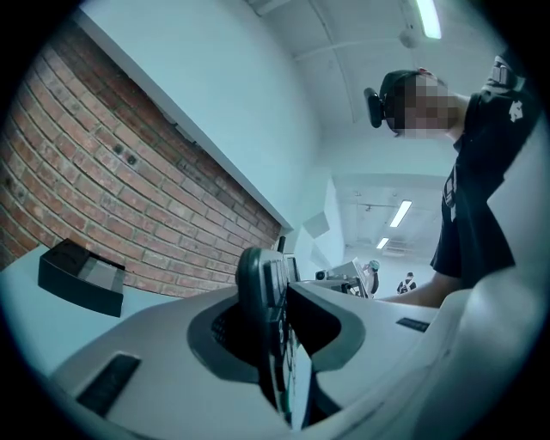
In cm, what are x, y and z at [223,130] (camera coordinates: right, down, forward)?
(-22.6, -38.0, 47.2)

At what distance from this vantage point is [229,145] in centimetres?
50.7

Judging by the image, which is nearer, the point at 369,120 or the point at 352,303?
the point at 352,303

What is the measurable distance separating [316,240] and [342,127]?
1.683m

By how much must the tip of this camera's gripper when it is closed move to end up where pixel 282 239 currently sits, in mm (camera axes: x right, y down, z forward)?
(30, 79, 688)

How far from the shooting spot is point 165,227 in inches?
17.07

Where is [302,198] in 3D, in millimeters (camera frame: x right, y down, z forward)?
(237, -186, 1169)

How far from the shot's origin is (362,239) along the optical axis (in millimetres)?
4873

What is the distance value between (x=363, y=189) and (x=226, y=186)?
9.640 ft

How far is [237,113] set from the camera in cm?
51.3

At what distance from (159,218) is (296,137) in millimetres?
1144

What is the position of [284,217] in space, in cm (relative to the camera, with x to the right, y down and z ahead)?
(5.6, -0.2, 93.6)

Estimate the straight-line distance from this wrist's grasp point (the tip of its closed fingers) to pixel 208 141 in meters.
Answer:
0.568

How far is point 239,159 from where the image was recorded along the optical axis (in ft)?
1.847

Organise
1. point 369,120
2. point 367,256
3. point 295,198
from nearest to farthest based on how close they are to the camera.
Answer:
point 295,198 → point 369,120 → point 367,256

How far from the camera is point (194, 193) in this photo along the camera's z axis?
531 mm

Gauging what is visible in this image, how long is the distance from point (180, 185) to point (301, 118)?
1.233 meters

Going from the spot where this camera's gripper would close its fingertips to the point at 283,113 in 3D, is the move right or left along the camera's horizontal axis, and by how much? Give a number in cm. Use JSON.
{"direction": "right", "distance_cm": 4.4}

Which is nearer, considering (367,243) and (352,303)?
(352,303)

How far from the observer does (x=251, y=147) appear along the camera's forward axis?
2.021 ft

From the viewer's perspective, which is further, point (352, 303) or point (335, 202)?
point (335, 202)

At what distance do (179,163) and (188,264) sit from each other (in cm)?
45.4

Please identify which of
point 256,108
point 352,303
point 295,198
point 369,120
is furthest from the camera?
point 369,120

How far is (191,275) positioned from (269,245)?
623 mm

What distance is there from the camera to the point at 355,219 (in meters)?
3.721

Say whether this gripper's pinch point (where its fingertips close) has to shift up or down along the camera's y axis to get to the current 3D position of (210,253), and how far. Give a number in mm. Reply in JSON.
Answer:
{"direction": "down", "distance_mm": 128}

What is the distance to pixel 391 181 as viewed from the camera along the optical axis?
1.057m
